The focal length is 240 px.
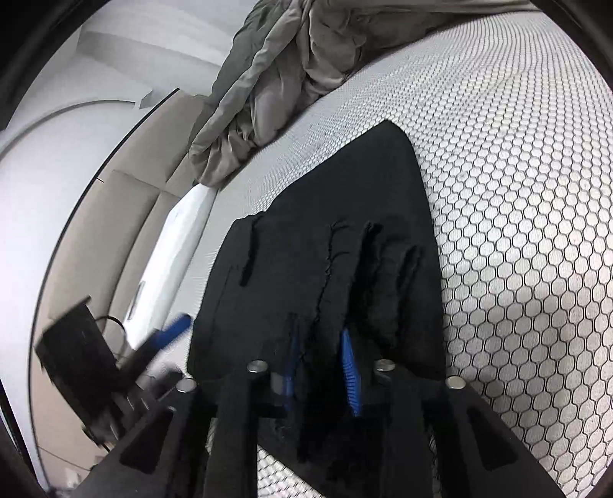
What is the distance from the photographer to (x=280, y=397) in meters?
0.066

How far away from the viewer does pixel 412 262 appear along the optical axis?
0.148 m

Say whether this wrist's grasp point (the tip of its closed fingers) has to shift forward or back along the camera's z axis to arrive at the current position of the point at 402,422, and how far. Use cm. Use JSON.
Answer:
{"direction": "back", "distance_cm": 8.1}

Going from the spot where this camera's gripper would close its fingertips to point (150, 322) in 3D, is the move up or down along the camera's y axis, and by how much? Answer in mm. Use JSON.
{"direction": "down", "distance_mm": 151}

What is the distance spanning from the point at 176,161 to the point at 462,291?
1657 millimetres

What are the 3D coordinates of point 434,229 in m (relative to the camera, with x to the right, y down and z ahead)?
(0.096, -0.024, 0.166)

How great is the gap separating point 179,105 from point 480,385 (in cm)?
212.2

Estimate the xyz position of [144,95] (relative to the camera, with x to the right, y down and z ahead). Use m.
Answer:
(-1.343, -1.326, 1.160)

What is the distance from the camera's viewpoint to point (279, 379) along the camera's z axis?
0.238 feet

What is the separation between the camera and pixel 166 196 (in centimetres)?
117.3

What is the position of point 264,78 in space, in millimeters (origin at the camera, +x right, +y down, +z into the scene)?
(-127, -485, 481)

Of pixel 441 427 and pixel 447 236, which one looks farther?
pixel 447 236

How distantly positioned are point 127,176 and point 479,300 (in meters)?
1.615

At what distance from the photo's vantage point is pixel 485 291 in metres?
0.120

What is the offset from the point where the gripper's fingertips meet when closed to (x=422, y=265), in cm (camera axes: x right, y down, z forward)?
(7.3, -3.3, 1.7)

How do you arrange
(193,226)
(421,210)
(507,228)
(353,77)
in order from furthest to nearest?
(193,226), (353,77), (421,210), (507,228)

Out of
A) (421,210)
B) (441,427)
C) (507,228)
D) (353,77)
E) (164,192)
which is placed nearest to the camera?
(441,427)

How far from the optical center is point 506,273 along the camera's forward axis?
113 mm

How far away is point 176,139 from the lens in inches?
50.81

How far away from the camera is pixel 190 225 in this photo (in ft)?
2.491

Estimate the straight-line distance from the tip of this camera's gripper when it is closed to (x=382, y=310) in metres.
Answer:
0.043

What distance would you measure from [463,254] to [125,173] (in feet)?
5.298

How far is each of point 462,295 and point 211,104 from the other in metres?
0.754

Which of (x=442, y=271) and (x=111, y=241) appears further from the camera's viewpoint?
(x=111, y=241)

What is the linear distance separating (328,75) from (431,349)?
666 millimetres

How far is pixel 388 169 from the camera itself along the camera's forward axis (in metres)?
0.207

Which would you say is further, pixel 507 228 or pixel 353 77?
pixel 353 77
